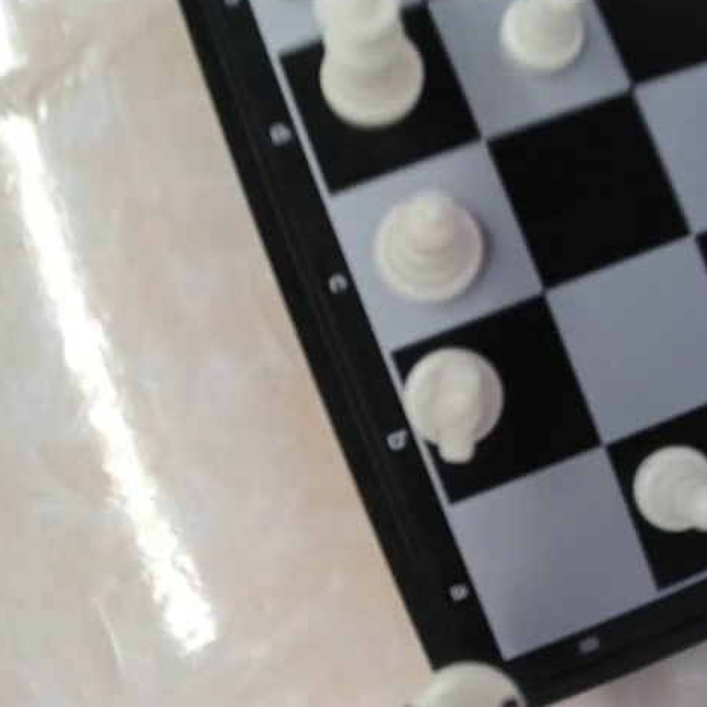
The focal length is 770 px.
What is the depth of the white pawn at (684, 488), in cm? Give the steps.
Real size: about 1.5 cm
Edge pixels: (684, 448), (684, 530)
Apparent size = 530 - 448 = 82 px
Distance from the camera = focal length * real size / apparent size = 770 * 1.5 / 82 = 14.1 cm
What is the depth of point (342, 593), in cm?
16.0
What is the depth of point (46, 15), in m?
0.161
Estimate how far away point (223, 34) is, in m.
0.146
